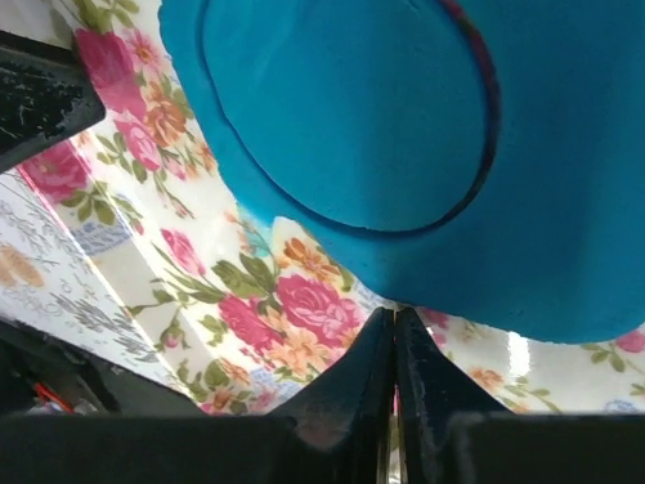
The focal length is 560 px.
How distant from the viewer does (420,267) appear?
127 mm

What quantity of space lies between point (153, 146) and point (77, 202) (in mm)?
50

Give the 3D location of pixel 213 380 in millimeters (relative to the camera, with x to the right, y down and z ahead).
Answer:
(-46, 59, 244)

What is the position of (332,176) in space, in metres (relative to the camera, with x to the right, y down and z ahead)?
(0.003, -0.015, 0.127)

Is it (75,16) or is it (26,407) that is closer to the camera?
(75,16)

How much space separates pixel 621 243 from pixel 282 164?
3.04 inches

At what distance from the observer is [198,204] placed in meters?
0.177

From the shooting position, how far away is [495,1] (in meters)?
0.084

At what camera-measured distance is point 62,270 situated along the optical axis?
0.919ft

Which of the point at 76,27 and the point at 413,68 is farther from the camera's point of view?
the point at 76,27

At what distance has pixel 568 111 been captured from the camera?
0.285ft

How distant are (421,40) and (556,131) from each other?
2.8 cm

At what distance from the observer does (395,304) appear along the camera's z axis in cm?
14.8

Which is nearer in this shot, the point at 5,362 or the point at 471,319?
the point at 471,319

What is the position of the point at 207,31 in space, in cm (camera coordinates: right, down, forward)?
(-2.4, -4.5, 12.3)

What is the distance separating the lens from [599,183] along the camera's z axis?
9.1cm

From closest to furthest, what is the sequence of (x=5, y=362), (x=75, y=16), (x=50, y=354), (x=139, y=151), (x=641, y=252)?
(x=641, y=252) → (x=75, y=16) → (x=139, y=151) → (x=50, y=354) → (x=5, y=362)

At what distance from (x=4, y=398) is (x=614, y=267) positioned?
0.398 metres

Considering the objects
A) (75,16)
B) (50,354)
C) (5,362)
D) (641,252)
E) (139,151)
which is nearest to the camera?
(641,252)

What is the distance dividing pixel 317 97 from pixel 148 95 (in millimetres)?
62

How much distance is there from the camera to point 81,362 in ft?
1.139

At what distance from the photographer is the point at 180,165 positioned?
170 mm

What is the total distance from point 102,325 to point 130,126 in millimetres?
155
